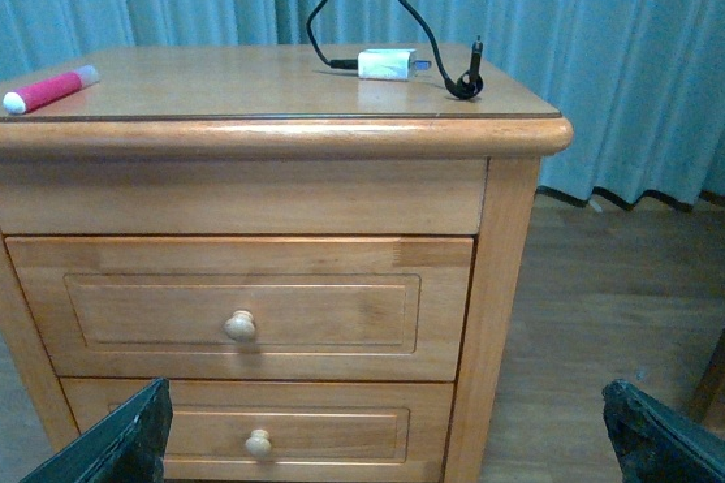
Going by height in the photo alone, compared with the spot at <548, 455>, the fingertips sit higher.
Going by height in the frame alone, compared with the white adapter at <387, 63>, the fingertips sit lower.
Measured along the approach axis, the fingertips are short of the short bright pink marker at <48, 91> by 33.5 centimeters.
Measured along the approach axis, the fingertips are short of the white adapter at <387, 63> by 40.8 centimeters.
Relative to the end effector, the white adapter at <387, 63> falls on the right.
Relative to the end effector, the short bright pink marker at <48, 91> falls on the left.
